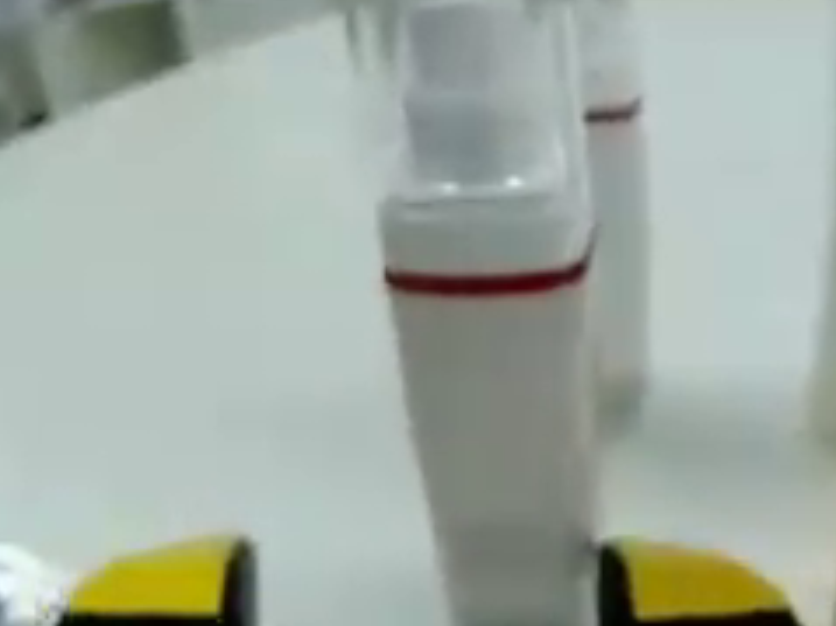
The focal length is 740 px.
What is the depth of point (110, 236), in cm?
37.3
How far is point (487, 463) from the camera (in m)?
0.110
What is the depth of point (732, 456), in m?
0.171
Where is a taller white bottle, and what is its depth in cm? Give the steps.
Pixel: (459, 43)
Edges: (391, 320), (585, 293)
Apparent span = sqrt((585 - 391)**2 + (320 - 293)**2) = 196 px
True span ~ 2.7 cm
Depth = focal length * true span / apparent span = 740 * 2.7 / 196 = 10.2 cm
